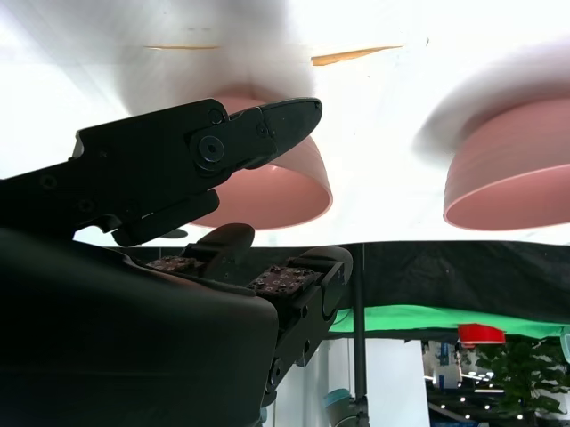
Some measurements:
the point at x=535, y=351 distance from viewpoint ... 308.1 cm
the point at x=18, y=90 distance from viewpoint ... 20.7 cm
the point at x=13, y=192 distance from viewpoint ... 6.4 cm
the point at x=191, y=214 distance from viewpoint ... 10.2 cm
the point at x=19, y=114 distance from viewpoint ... 22.9 cm
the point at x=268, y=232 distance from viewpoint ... 49.7 cm
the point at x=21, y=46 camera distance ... 17.6 cm
